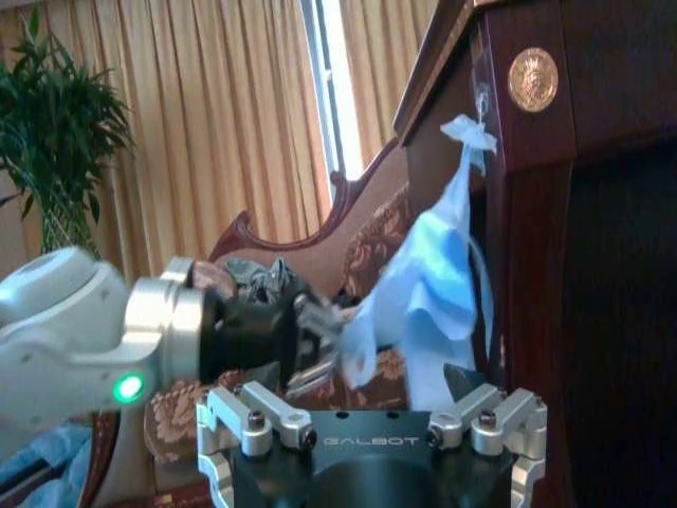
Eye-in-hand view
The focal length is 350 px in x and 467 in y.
From the surface at (x=360, y=60) to the surface at (x=350, y=157) it is 0.55 metres.
Relative to the camera, the surface at (x=75, y=38) sits at a depth of 2.60 metres.
Looking through the camera, the surface at (x=277, y=202) is about 2.69 metres away.
Comparing how far the surface at (x=360, y=60) and the surface at (x=34, y=84) are from the camera, the nearer is the surface at (x=34, y=84).
The surface at (x=345, y=294) sits 1.65 metres from the camera.
